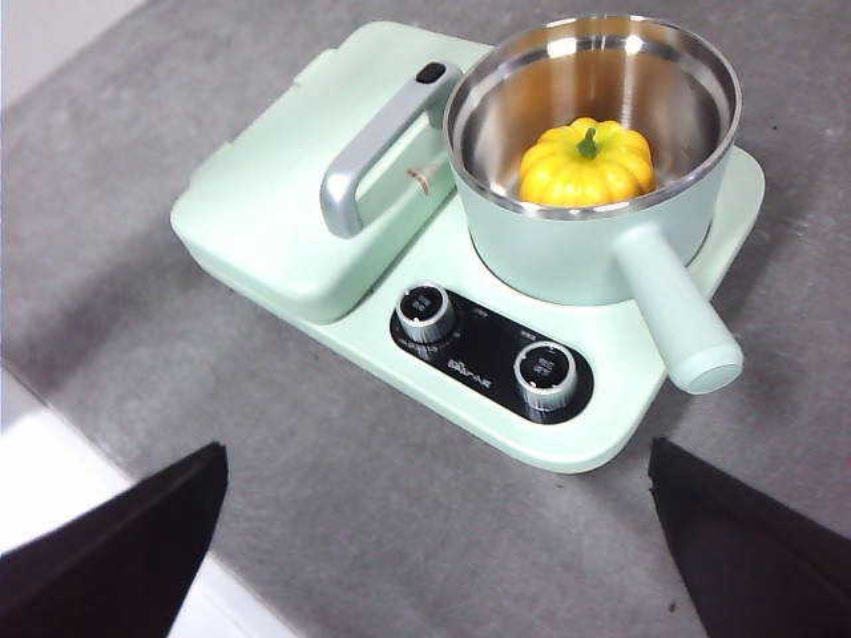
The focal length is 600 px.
[request] Say the depth of the pumpkin. Report lengths in cm. Roughly is fine.
[reply] 35
[request] Move the end effector until it points at the pumpkin — how far in each direction, sideways and vertical? Report lengths in cm. Roughly is fine. Count right and up as positive.
[reply] (9, 3)
